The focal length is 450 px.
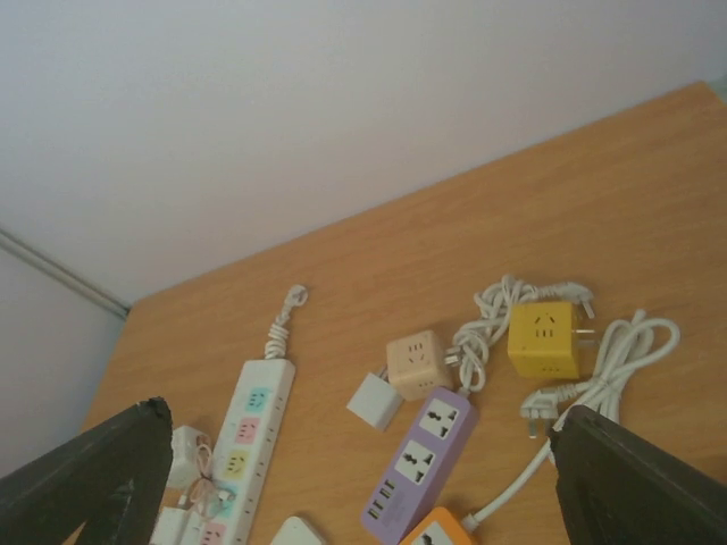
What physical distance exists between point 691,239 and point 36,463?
0.57 metres

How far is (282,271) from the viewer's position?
78.3 centimetres

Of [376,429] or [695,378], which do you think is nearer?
[695,378]

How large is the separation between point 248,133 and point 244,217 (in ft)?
0.58

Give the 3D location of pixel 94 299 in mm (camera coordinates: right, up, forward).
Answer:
(-578, -65, 965)

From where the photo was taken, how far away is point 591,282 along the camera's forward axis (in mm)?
493

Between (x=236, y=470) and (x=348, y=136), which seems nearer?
(x=236, y=470)

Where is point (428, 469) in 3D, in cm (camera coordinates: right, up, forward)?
(6.7, -19.5, 43.2)

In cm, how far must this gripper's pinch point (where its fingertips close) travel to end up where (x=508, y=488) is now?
38.0

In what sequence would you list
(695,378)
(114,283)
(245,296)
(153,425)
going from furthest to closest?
1. (114,283)
2. (245,296)
3. (695,378)
4. (153,425)

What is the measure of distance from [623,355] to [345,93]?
459mm

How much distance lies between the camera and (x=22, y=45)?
0.56 meters

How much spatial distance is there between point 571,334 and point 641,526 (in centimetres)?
37.8

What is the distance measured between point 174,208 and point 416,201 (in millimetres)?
420

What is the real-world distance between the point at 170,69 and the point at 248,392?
0.44m

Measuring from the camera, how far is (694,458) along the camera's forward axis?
361 millimetres

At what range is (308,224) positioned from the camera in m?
0.81

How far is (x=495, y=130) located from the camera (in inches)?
25.60

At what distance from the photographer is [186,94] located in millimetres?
612

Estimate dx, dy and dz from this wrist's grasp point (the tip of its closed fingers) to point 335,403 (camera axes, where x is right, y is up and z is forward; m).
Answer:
(-0.032, -0.137, 0.474)

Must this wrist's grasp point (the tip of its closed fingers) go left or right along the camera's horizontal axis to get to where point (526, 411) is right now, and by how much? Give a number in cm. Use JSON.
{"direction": "right", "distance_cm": 15.7}

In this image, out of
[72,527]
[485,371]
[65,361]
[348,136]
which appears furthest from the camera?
[65,361]

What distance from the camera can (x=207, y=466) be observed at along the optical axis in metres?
0.57

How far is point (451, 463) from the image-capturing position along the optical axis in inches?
17.53

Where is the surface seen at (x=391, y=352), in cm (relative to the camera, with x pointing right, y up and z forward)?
(3.5, -9.4, 50.3)

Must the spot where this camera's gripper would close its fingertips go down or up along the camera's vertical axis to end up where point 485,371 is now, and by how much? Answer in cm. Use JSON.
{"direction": "down", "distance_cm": 7.5}

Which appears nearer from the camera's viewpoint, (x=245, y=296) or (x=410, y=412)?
(x=410, y=412)
